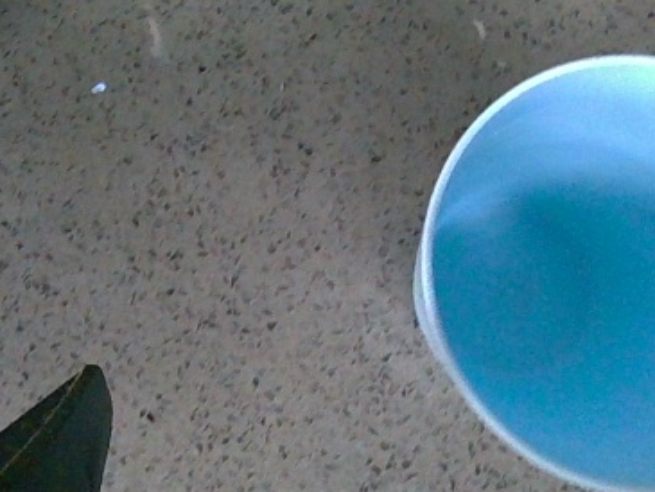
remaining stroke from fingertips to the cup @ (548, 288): 3.7 inches
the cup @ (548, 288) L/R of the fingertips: right
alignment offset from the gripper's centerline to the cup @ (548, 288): 2.1 inches right / 1.7 inches down
